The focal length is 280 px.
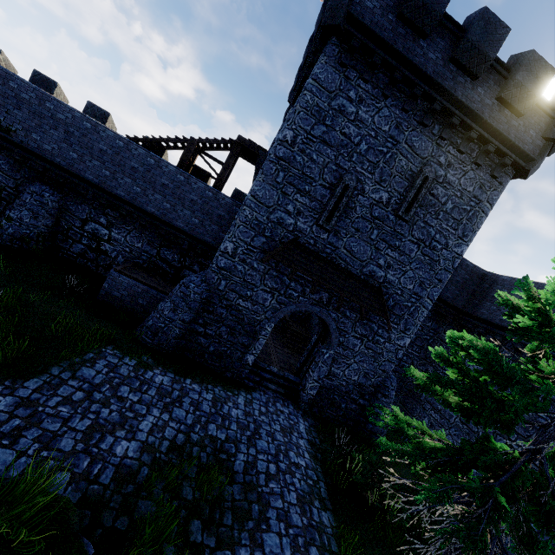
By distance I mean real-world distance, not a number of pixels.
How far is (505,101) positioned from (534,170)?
341 cm

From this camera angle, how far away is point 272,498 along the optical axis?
7117mm

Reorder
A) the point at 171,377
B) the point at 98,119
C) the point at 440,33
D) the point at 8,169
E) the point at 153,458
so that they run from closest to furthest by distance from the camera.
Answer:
the point at 153,458 → the point at 171,377 → the point at 440,33 → the point at 8,169 → the point at 98,119

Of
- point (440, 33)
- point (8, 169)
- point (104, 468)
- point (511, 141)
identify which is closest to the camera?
point (104, 468)

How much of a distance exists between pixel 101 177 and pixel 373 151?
1230cm

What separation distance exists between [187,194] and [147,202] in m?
1.93

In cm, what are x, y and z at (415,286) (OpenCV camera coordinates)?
(631, 42, 1266)

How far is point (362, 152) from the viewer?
11.3 metres

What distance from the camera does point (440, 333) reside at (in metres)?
16.5

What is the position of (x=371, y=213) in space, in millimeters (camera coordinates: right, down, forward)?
(3997, -2708, 11789)

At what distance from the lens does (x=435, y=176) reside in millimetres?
11812

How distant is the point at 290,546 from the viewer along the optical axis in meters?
6.11

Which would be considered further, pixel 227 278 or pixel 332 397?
pixel 332 397

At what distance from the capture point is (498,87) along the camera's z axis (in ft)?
36.2

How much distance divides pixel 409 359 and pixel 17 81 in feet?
78.1

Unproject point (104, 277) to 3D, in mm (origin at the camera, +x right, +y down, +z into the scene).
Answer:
(-8860, 22, 14211)

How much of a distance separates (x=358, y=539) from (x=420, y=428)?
3.82 metres

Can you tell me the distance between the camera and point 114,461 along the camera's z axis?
5949mm

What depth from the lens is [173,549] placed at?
5.12 metres

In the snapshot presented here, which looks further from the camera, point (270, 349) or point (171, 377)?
point (270, 349)

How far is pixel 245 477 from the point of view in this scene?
7.46 meters

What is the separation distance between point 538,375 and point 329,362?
307 inches

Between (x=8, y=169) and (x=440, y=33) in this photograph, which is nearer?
(x=440, y=33)
